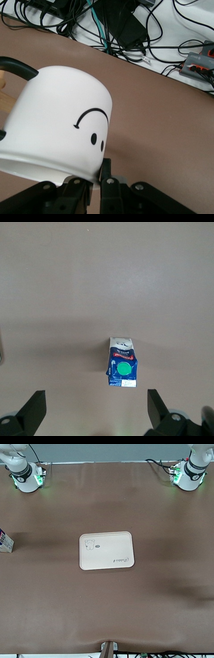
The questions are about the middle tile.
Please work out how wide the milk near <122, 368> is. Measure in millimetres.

~73 mm

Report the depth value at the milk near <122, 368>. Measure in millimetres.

~427 mm

